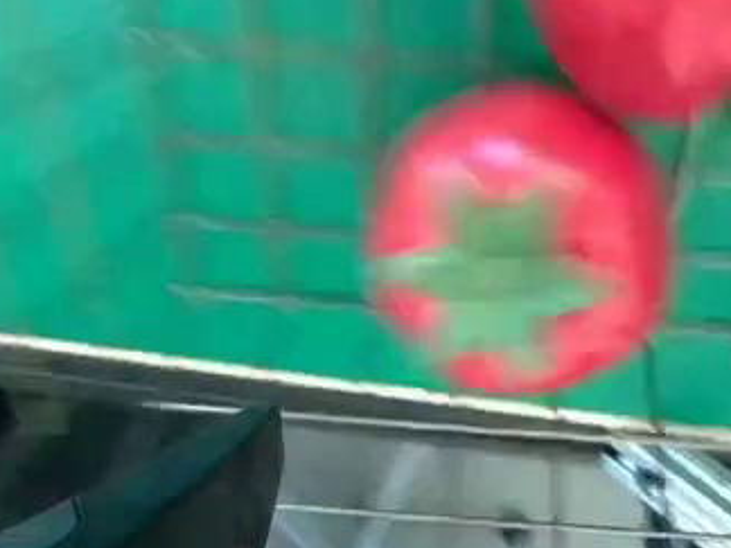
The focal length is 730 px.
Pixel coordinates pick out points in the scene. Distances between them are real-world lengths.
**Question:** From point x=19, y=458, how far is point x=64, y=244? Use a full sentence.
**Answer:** Between point x=19, y=458 and point x=64, y=244, the distance is 10.3cm.

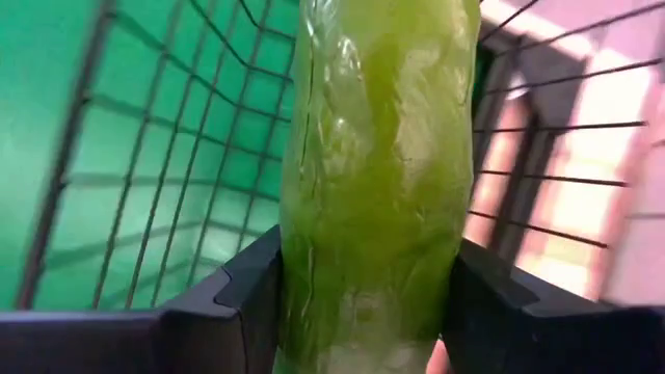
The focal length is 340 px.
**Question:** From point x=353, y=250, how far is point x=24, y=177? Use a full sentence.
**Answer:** Between point x=353, y=250 and point x=24, y=177, the distance is 25.1cm.

